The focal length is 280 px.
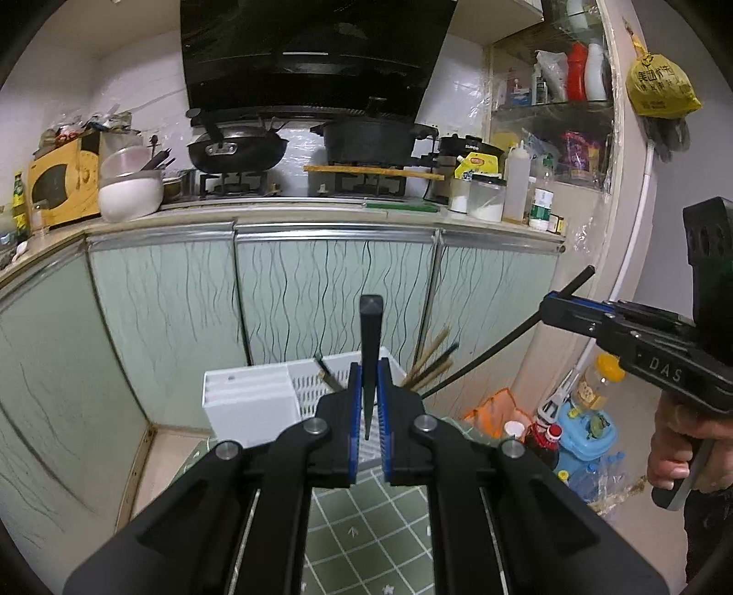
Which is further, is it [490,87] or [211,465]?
[490,87]

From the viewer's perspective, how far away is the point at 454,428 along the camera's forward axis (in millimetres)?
75

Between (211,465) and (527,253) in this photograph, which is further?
(527,253)

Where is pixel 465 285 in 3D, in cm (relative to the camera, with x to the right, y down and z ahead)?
(24.7, -4.6, 67.6)

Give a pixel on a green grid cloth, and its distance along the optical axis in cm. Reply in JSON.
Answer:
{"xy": [366, 540], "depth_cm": 27.7}

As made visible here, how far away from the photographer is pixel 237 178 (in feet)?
2.739

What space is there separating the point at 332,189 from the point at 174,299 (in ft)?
1.857

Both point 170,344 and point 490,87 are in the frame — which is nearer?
point 170,344

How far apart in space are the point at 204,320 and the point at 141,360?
285 mm

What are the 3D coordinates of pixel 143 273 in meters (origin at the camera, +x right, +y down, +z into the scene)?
(-0.530, -0.072, 0.514)

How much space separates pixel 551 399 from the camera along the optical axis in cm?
73.0

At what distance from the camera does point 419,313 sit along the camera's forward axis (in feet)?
2.305

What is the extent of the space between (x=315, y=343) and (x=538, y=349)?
0.718 metres

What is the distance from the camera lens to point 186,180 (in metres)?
0.786

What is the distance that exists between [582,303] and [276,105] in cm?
112.0

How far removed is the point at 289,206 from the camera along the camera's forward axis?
571 mm

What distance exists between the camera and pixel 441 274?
649 millimetres

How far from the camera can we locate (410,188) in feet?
3.530

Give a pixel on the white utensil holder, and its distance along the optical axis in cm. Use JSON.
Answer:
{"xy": [249, 402], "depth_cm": 26.8}

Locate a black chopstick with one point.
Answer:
(370,334)
